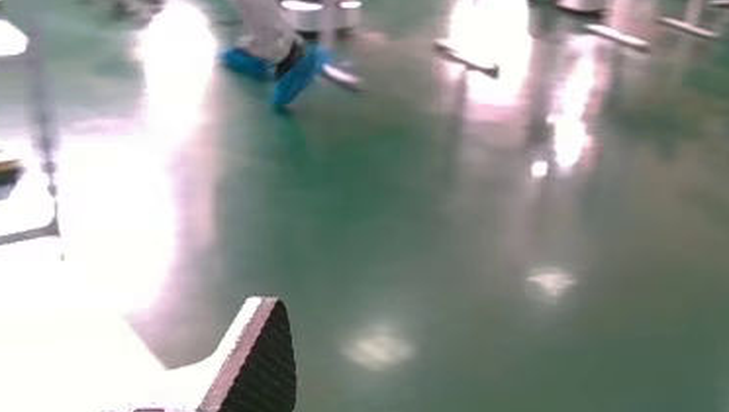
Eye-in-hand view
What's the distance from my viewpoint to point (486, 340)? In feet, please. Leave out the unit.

6.7

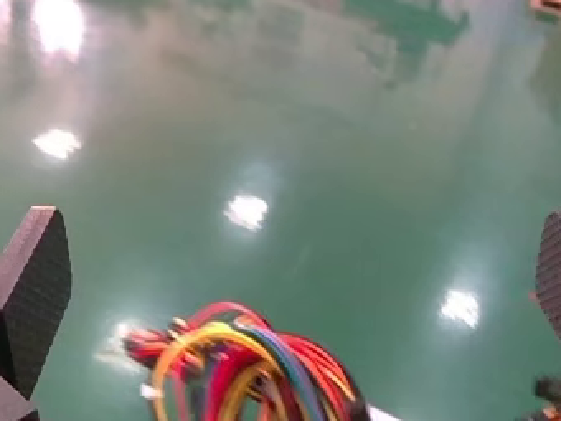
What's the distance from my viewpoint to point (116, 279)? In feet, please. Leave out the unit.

5.8

